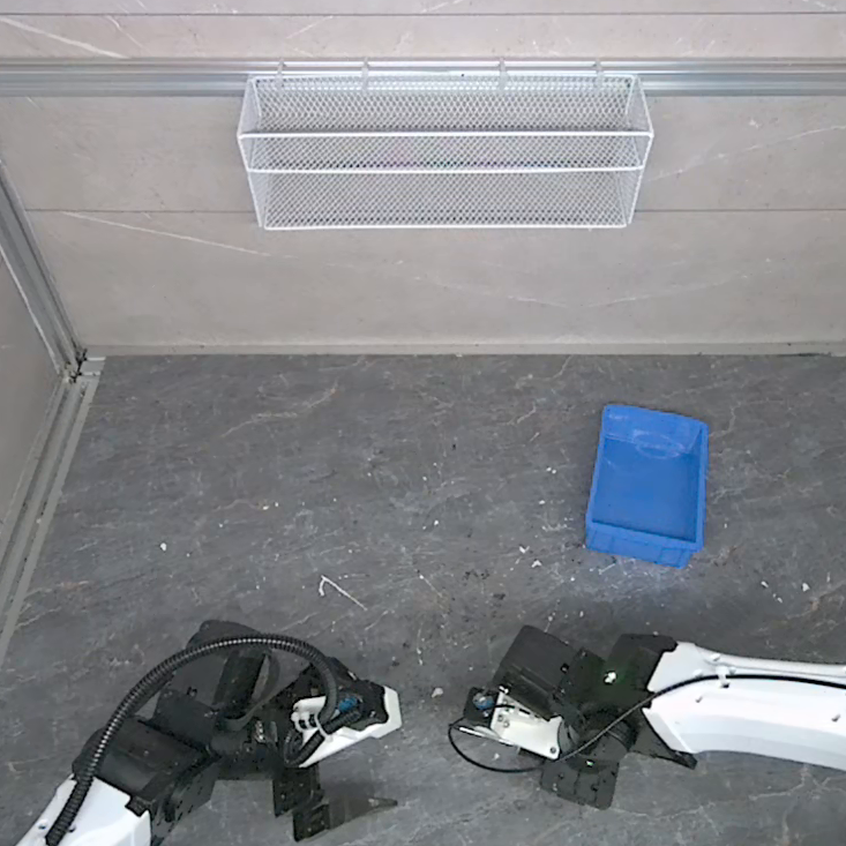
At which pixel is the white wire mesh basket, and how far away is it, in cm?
(311, 166), 95.9 cm
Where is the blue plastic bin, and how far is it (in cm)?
(645, 486), 108.6 cm
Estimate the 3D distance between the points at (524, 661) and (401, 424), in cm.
52.0
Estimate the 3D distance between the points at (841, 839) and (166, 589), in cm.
76.2
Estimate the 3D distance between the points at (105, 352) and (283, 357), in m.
0.271
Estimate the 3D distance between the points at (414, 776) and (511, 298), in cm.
65.5
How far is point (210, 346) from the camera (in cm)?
127.4
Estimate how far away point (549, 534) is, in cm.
103.8
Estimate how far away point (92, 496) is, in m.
1.077
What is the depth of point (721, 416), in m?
1.165
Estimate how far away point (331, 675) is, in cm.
74.6
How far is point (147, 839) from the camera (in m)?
0.564
